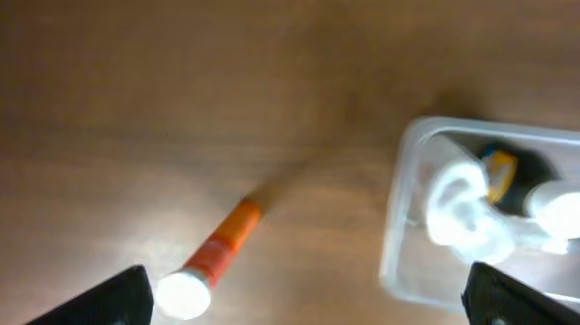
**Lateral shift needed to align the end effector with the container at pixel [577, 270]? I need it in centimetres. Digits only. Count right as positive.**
25.6

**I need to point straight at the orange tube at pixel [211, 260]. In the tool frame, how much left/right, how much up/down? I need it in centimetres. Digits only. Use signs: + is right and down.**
[-7.3, 9.5]

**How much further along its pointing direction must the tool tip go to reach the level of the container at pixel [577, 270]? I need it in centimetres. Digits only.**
16.5

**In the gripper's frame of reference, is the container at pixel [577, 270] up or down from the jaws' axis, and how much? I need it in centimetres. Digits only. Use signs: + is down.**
15.4

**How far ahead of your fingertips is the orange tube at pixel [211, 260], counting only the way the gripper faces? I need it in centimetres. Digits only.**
11.3

